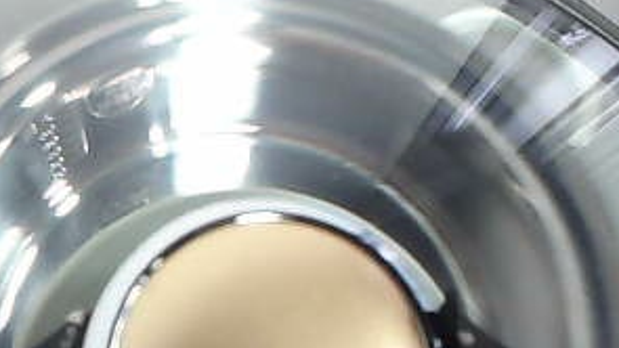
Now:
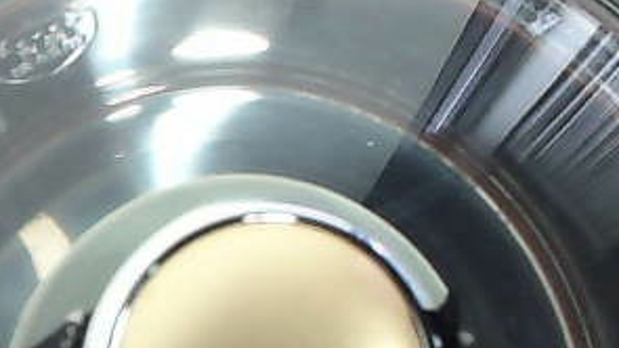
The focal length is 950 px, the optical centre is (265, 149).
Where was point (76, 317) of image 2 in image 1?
moved
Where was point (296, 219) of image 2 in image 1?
moved
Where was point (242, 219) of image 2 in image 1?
moved
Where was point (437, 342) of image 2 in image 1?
on the gripper
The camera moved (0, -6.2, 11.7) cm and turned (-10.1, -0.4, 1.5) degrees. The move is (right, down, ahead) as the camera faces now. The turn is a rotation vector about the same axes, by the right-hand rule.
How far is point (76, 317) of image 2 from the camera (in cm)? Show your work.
Same point in image 1: it moved, so can't triangulate
Estimated depth ~ 12.7 cm
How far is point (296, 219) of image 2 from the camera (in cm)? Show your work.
Same point in image 1: it moved, so can't triangulate
Estimated depth ~ 11.2 cm
